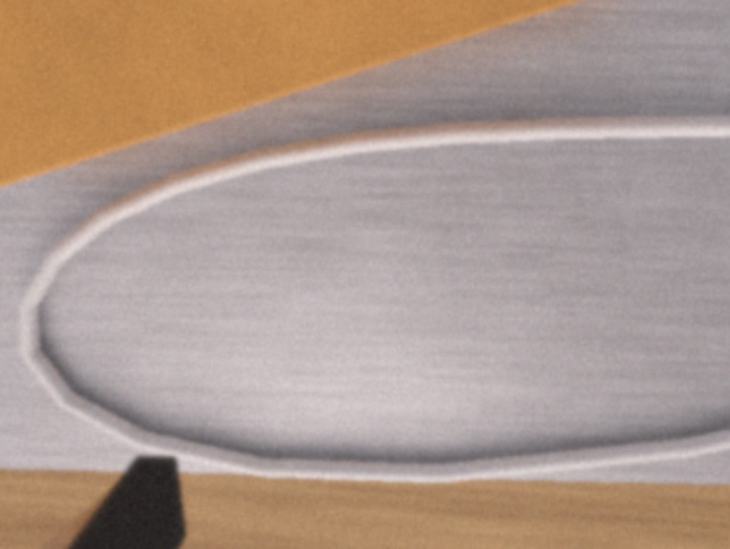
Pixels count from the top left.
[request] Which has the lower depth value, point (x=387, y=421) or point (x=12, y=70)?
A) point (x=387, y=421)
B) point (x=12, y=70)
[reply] B) point (x=12, y=70)
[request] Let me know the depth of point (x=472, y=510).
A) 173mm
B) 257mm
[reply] B) 257mm
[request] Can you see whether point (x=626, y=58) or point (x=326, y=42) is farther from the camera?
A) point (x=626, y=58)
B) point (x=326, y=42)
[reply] A) point (x=626, y=58)
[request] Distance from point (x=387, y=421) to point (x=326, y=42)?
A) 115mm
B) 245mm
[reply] A) 115mm
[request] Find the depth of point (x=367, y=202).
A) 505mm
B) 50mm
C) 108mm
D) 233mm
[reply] D) 233mm
